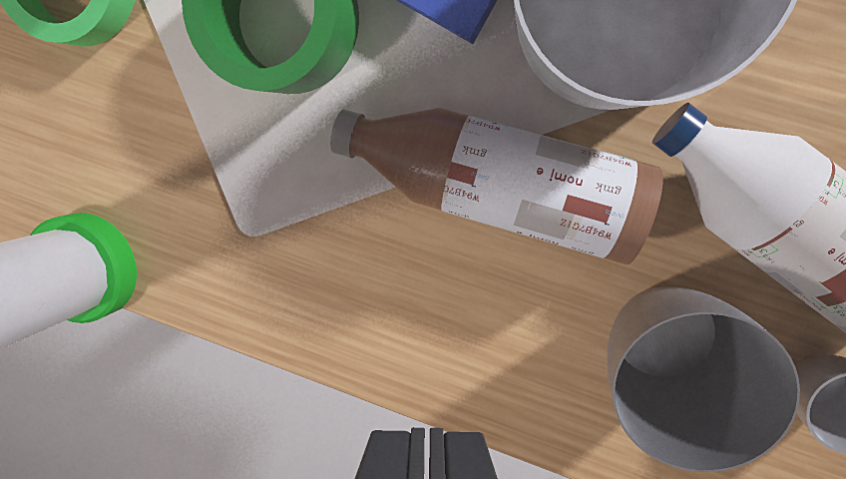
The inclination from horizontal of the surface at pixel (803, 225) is 9°.
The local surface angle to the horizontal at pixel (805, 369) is 78°.
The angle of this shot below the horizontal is 74°.
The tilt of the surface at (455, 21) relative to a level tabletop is 0°.
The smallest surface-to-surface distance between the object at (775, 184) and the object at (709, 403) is 29mm.
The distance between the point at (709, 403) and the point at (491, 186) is 201mm.
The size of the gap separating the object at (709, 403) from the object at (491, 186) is 24mm.
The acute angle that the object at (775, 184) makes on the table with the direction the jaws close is 36°.
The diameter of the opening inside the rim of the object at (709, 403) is 91mm.
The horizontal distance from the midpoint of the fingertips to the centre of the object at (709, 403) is 144mm.
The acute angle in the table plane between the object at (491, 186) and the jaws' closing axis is 14°.
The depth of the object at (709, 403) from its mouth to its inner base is 89mm.
